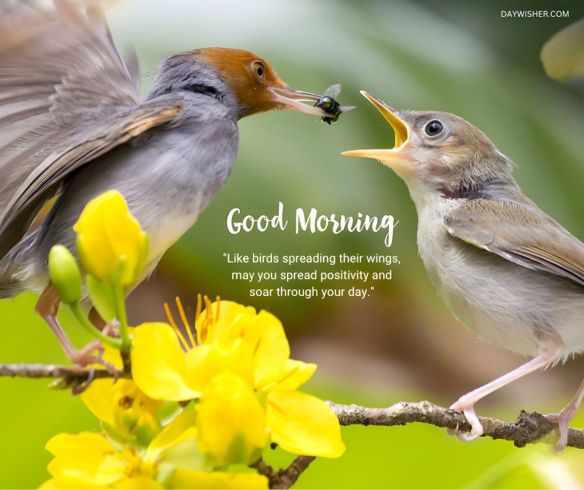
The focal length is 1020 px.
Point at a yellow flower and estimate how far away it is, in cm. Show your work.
Position in the image: (243, 360)
Opposite edges: (143, 324), (338, 425)
Apparent size = sqrt((338 - 143)^2 + (425 - 324)^2) = 220 px
Real size ≈ 3.8 cm
Depth = focal length * real size / apparent size = 1020 * 3.8 / 220 = 17.6 cm
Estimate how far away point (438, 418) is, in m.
0.227
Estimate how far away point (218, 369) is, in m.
0.164
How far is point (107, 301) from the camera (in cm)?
16.5
